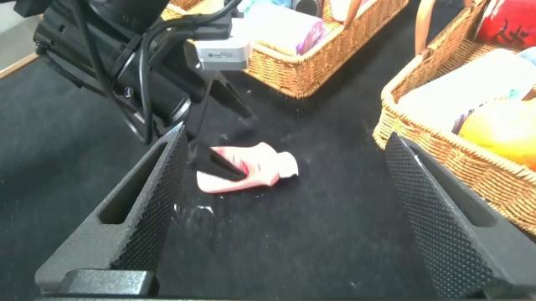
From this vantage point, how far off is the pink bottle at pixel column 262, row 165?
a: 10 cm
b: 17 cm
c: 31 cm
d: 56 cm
c
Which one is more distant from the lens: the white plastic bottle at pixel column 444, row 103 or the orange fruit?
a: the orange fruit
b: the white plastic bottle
b
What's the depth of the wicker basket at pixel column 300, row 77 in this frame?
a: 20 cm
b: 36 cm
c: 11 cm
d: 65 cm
b
